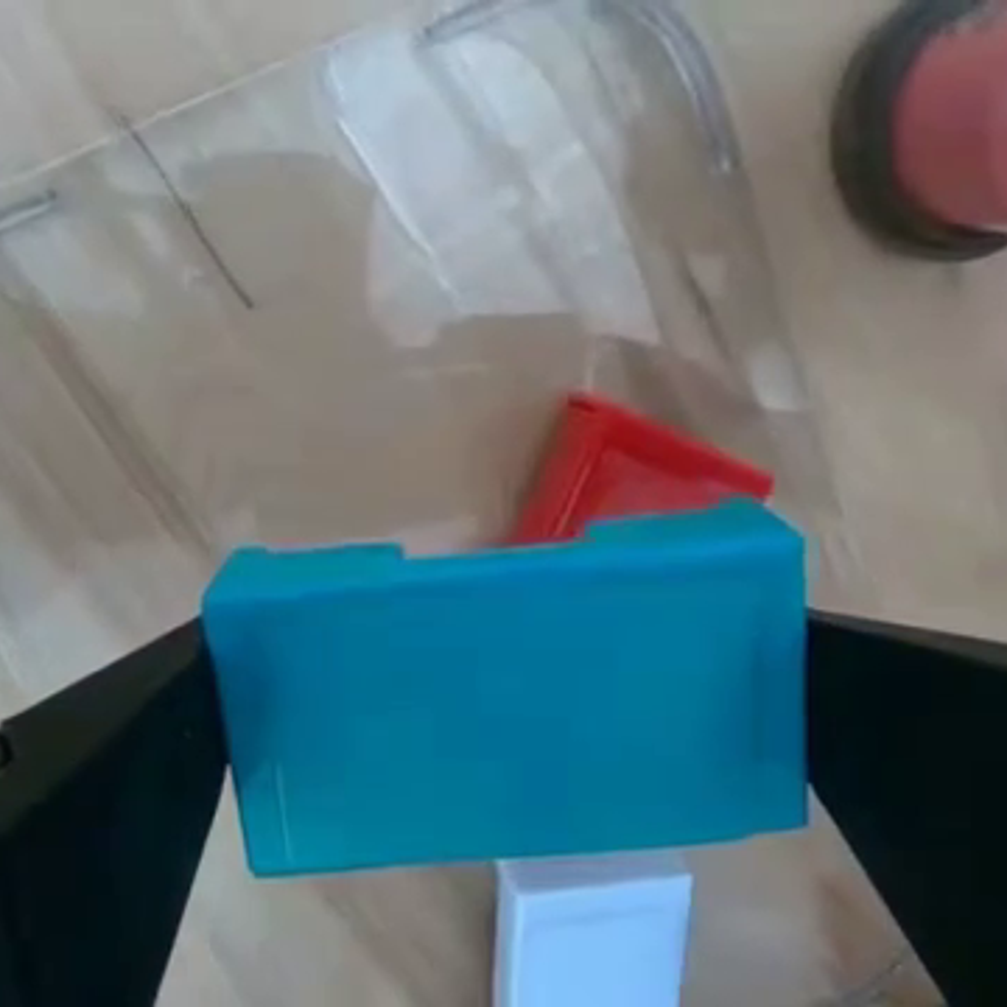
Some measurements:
> Does the teal block at column 502, row 672 come in narrower than 0.69 in?
no
> To get the teal block at column 502, row 672 onto the white block at column 594, row 938, is the required image direction down or up?
down
> To place the red block at column 616, row 468 at the teal block at column 502, row 672, would a person move it down or up in the picture?
down
